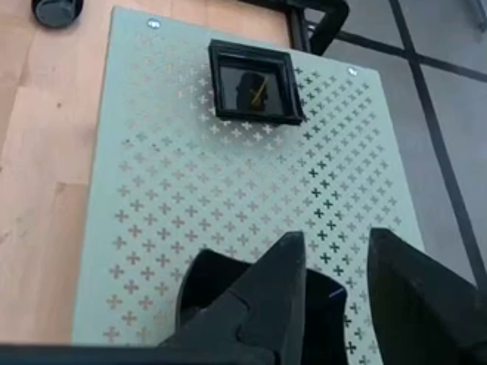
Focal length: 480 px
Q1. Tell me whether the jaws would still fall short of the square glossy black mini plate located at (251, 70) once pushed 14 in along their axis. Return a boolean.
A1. False

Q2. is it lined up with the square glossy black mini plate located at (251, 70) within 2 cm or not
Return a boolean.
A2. False

